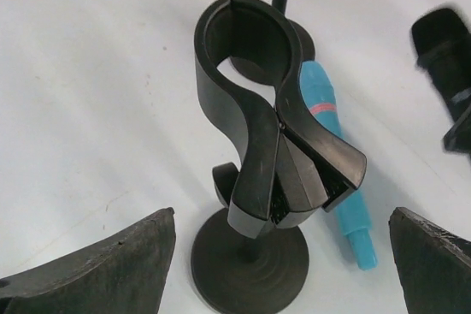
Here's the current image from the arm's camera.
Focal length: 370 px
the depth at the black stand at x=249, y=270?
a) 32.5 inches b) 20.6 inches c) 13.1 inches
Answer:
c)
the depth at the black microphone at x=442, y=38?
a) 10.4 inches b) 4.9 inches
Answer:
a)
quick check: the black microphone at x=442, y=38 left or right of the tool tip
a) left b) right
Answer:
b)
